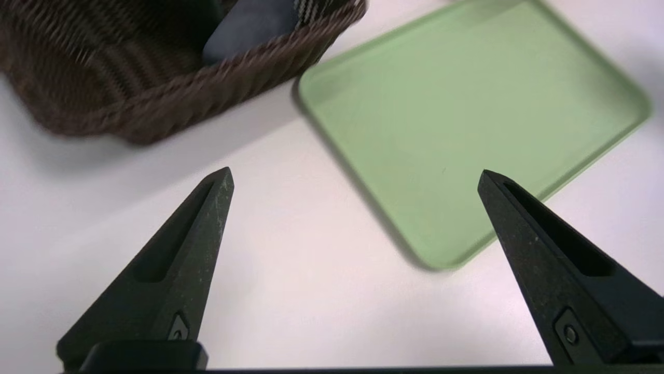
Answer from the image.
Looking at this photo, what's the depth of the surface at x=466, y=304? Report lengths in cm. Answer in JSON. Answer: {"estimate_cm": 31.5}
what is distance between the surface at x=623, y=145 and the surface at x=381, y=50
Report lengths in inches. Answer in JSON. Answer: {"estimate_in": 12.4}
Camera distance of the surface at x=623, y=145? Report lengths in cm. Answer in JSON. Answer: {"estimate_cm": 40.1}
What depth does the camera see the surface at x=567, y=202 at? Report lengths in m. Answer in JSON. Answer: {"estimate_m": 0.365}
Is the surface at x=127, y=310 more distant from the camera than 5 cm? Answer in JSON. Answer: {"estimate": true}
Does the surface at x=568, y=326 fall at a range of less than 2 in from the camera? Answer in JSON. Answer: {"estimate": false}
